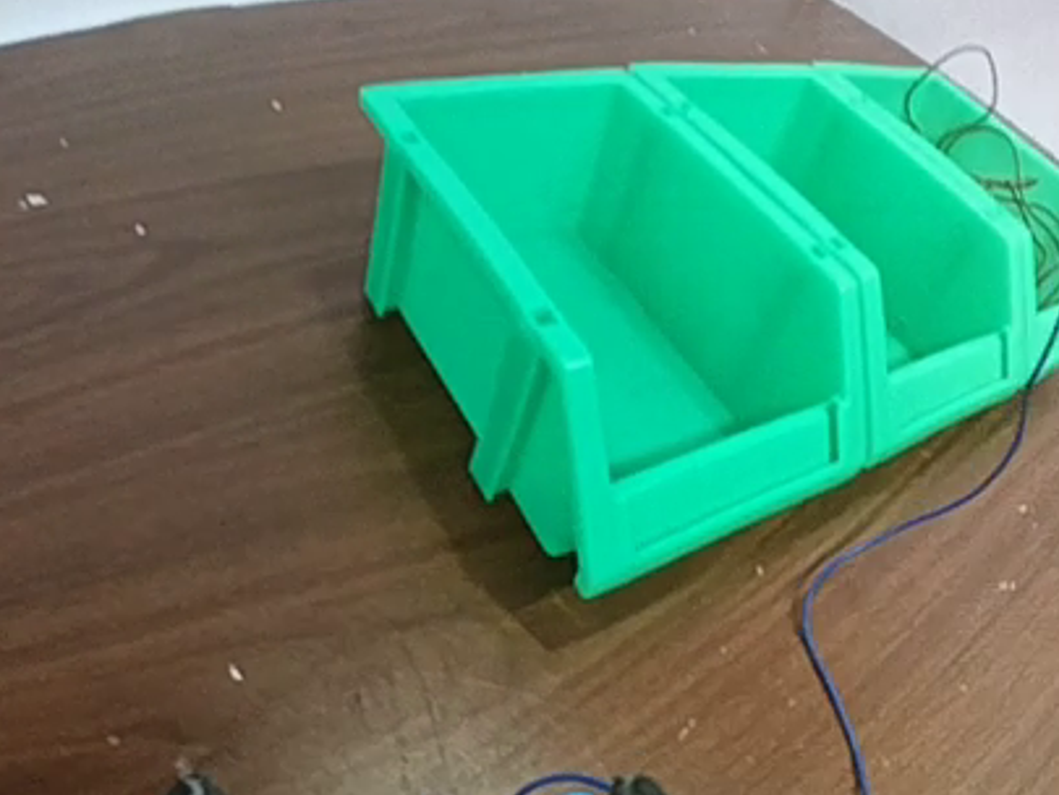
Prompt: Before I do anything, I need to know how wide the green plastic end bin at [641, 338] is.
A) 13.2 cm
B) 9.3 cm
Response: A

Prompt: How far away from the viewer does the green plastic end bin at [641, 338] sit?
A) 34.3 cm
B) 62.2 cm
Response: A

